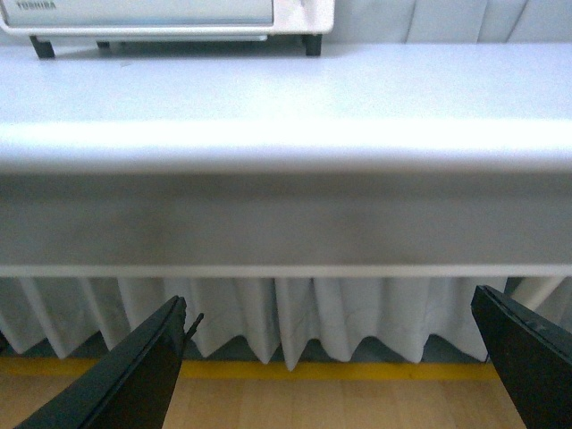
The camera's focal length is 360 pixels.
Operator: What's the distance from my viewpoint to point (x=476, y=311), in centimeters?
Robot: 9.9 cm
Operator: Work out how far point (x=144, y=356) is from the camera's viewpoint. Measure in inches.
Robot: 3.0 in
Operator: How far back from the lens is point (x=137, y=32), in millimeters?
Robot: 362 mm
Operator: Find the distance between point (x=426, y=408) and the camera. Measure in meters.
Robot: 0.791 m
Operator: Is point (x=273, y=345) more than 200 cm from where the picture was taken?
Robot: Nope
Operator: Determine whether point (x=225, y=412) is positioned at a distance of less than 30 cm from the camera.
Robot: Nope
